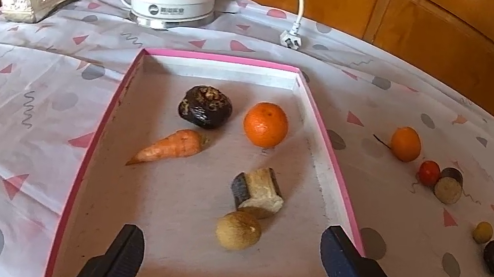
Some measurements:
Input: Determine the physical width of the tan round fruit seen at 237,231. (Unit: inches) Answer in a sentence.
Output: To grasp the tan round fruit seen at 237,231, the gripper must open about 1.1 inches.
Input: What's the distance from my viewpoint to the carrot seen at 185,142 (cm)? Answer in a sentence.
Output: Measured from the camera, the carrot seen at 185,142 is 22.5 centimeters away.
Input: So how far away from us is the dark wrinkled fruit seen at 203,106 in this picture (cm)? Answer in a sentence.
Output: In this image, the depth of the dark wrinkled fruit seen at 203,106 is roughly 25.4 centimeters.
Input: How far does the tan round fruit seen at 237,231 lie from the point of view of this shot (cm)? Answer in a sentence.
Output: The tan round fruit seen at 237,231 sits 17.3 centimeters from the camera.
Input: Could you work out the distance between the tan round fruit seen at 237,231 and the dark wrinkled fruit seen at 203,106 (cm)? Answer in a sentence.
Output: Measured in 3D, the distance from the tan round fruit seen at 237,231 to the dark wrinkled fruit seen at 203,106 is 12.4 centimeters.
